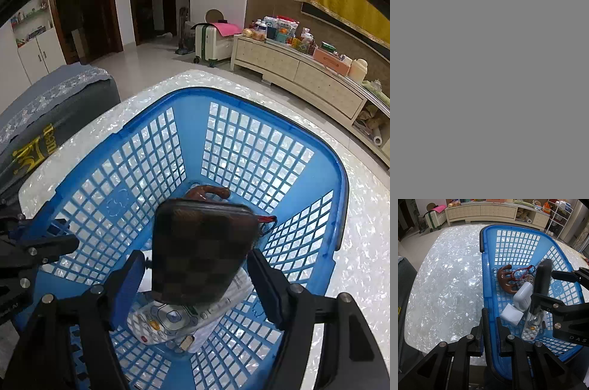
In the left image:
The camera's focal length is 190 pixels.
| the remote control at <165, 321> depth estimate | 0.155 m |
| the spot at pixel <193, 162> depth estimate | 0.246 m |
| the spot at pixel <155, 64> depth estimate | 1.612 m |
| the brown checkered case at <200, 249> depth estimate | 0.107 m |
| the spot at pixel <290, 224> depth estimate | 0.180 m |
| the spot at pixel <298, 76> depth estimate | 1.074 m |
